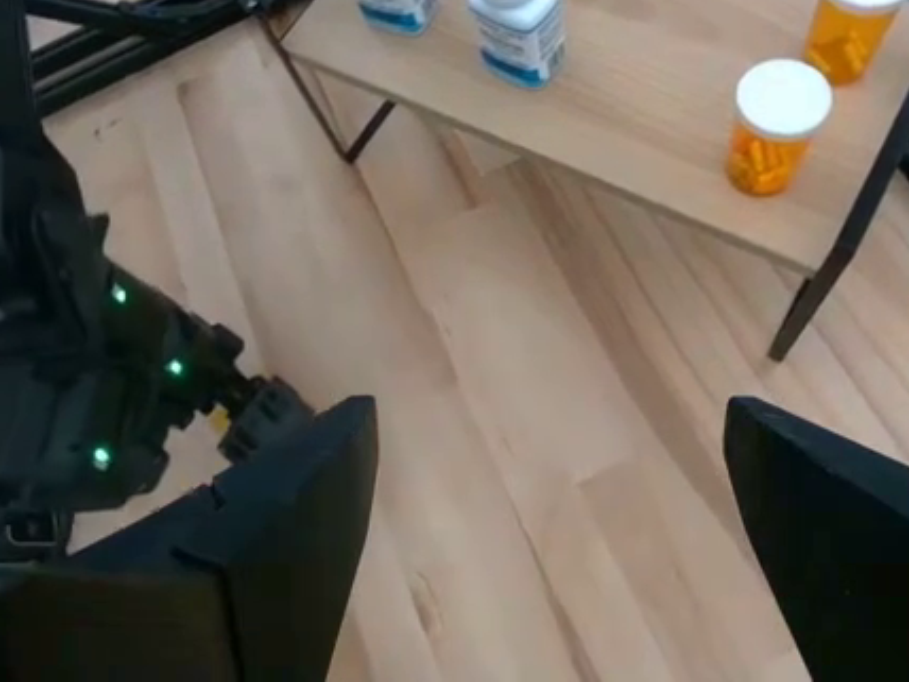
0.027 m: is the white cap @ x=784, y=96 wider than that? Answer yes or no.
Yes.
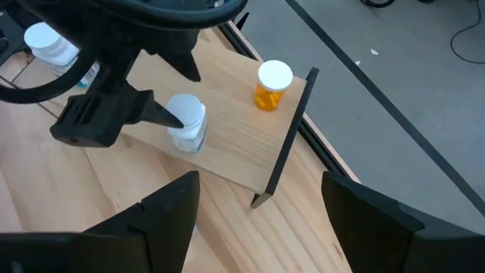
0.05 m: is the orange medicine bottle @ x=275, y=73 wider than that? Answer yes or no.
No.
